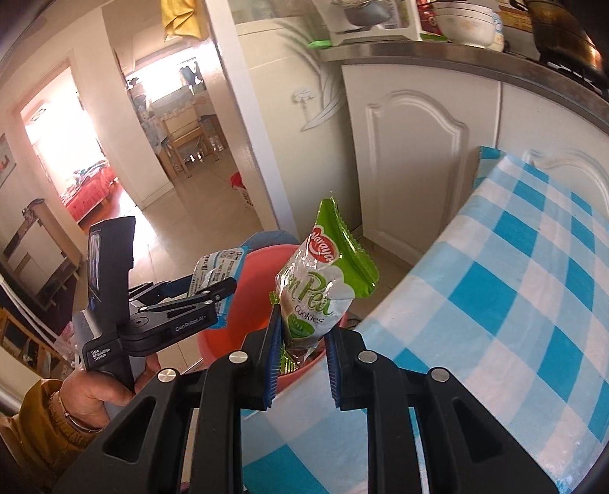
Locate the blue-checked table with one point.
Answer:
[517,290]

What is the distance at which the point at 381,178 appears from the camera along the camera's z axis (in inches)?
25.61

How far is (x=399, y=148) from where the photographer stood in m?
0.53

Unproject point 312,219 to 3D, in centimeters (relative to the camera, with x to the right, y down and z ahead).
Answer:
(2.7, -9.8, 83.0)

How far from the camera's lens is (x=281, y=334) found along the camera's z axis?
10.5 cm

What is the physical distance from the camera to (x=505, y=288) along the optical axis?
156 mm

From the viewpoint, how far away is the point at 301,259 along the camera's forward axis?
0.10 meters

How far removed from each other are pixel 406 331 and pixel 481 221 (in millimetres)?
165

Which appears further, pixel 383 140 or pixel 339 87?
pixel 339 87

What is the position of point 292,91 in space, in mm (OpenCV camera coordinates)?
(-34, -425, 547)

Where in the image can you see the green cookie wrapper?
(321, 279)

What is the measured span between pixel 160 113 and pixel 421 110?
2.19 m

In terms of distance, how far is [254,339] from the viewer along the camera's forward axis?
0.290 ft

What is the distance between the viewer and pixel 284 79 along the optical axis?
0.51m

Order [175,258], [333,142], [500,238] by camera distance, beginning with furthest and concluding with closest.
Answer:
[175,258] > [333,142] > [500,238]

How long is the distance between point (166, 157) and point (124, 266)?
2.51m

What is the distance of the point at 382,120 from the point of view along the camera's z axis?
1.689 feet

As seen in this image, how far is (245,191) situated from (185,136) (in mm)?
1378

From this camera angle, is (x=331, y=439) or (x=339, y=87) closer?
(x=331, y=439)
